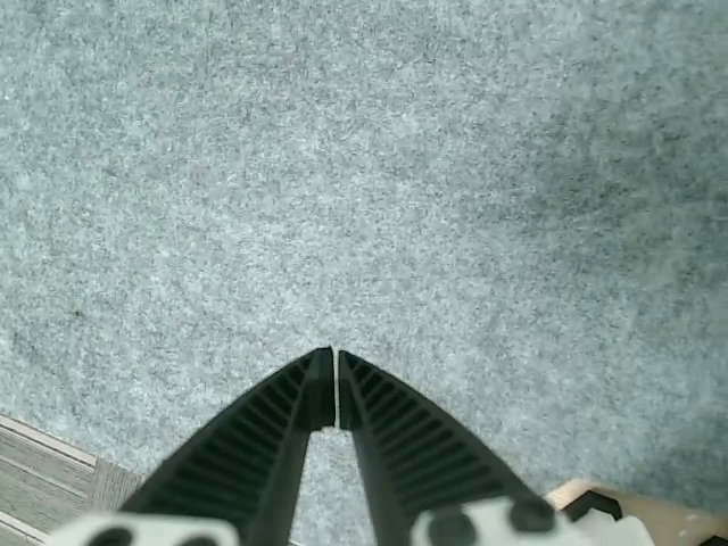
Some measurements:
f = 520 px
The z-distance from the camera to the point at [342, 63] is 8 inches.
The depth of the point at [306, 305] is 8 inches.
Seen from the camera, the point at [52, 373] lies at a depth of 9 inches.
